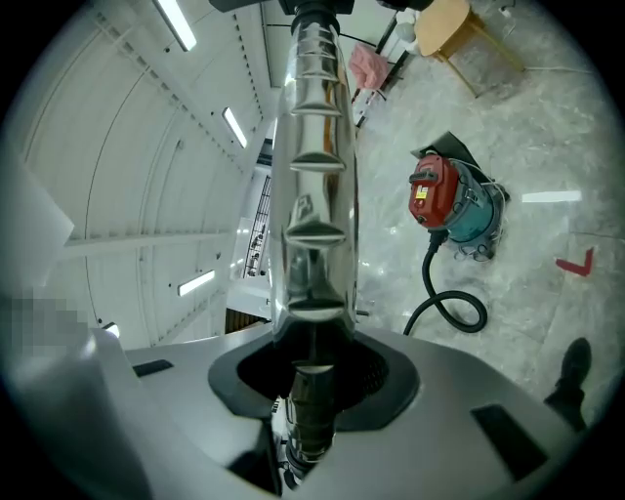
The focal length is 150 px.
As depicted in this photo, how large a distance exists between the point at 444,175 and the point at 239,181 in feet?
14.473

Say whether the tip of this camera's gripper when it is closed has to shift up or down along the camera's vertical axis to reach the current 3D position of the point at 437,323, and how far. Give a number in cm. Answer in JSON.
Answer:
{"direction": "down", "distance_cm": 35.8}

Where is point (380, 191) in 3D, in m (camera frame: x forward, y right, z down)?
(1.685, 0.825, -0.726)

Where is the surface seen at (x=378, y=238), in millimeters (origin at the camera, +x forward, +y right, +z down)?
(1533, 699, -124)

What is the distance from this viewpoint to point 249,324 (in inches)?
205.20

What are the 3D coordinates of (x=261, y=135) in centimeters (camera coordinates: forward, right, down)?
(368.0, -159.9, -348.2)

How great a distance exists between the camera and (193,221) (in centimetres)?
231.8

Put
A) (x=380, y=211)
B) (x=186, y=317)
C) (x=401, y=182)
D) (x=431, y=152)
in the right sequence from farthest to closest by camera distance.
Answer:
(x=186, y=317)
(x=380, y=211)
(x=401, y=182)
(x=431, y=152)

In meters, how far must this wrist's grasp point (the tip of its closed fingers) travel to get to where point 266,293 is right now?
4.521

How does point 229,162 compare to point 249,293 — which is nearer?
point 229,162

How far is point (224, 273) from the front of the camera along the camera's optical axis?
4047mm

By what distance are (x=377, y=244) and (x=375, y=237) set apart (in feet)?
0.374

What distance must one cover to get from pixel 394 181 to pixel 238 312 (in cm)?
582.3

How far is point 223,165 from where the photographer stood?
2.671 m

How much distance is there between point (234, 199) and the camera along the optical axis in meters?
3.626

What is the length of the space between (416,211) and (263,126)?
199.72 inches

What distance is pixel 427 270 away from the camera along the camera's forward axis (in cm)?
59.5

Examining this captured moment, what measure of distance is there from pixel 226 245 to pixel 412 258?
4.258m

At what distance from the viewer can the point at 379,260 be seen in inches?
56.23

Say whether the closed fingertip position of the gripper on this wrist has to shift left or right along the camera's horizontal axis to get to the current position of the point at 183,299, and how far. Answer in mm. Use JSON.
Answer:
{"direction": "left", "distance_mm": 2678}

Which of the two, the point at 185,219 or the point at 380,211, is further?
the point at 185,219

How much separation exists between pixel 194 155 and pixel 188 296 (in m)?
2.772

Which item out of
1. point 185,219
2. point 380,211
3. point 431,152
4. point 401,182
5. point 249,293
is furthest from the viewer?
point 249,293

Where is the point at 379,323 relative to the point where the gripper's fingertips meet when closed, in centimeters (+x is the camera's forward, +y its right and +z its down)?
(104.1, 57.3, 58.6)

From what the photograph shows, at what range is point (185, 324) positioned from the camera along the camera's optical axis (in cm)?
231.9

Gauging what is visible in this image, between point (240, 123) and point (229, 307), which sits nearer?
point (240, 123)

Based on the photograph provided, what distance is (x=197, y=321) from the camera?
115.02 inches
